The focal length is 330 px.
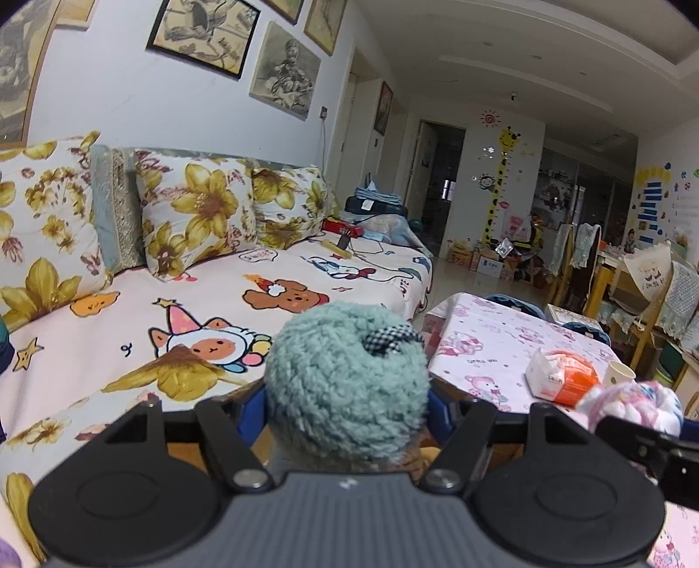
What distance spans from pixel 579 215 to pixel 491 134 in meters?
1.58

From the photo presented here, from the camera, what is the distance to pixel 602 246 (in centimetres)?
167.3

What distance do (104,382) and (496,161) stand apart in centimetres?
384.2

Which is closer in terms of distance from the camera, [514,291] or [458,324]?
[458,324]

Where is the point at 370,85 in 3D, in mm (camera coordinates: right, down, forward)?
(200, -1907, 2343)

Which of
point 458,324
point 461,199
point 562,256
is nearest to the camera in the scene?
point 458,324

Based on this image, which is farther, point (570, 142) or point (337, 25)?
point (570, 142)

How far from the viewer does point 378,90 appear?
2355 mm

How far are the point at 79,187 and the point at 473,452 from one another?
820 mm

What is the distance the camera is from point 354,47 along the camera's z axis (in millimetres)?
1719

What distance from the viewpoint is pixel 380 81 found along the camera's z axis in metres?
2.33

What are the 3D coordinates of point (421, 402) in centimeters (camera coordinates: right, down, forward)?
(2.5, 3.3, 10.7)

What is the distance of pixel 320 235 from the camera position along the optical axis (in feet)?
5.18

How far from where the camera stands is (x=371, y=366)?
10.5cm

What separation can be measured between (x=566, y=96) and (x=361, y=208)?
2.28 m

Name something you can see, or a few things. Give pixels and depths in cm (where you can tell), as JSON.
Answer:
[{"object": "floral ball", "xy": [634, 403]}, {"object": "fluffy teal sock ball", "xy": [344, 384], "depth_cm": 10.1}]

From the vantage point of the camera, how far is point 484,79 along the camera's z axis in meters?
2.31

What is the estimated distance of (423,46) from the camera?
80.05 inches
